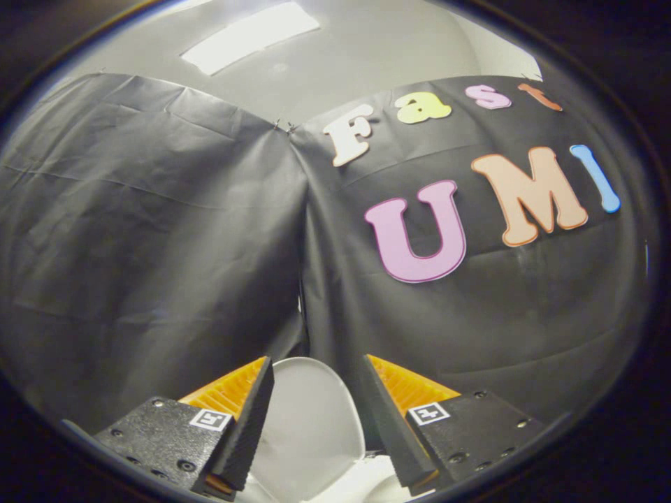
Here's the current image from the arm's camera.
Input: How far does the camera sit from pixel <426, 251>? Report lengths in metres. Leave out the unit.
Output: 0.578
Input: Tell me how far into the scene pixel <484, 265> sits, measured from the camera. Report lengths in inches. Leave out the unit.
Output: 18.9
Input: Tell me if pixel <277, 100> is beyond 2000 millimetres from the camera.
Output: No
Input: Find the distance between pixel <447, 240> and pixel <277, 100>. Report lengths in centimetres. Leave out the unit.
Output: 145.2
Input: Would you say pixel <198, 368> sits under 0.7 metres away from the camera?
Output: Yes
